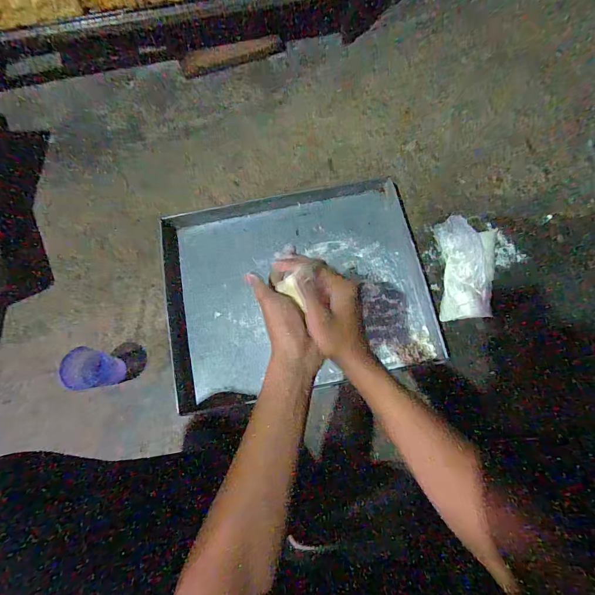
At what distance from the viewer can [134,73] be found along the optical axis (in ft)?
2.858

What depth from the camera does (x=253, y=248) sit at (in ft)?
2.557

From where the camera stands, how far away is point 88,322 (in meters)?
0.758

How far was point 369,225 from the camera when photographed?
799mm

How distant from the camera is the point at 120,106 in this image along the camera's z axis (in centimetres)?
88.4

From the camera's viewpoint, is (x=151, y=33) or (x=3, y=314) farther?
(x=151, y=33)

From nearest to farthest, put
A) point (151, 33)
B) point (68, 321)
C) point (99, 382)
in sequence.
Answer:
point (99, 382)
point (68, 321)
point (151, 33)

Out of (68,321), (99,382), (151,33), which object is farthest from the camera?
(151,33)

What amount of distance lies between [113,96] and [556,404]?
109.1cm

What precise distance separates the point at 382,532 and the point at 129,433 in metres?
0.531

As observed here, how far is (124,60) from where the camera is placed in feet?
2.804

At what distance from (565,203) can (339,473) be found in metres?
0.765

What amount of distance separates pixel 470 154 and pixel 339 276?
0.655 meters

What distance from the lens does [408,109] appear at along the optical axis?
871mm

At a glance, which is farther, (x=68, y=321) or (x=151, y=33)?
(x=151, y=33)

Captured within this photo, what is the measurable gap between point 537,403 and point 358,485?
0.285 meters

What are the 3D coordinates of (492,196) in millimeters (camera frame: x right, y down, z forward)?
(457, -238, 834)

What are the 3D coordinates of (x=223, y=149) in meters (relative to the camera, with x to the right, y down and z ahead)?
(-0.179, -0.356, 0.857)

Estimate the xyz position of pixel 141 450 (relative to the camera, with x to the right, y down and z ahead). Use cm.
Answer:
(-30.1, 29.5, 68.5)

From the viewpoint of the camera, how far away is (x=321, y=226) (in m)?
0.799

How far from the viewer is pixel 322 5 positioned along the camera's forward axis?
0.825 meters

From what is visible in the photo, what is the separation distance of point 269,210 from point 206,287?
0.735 ft
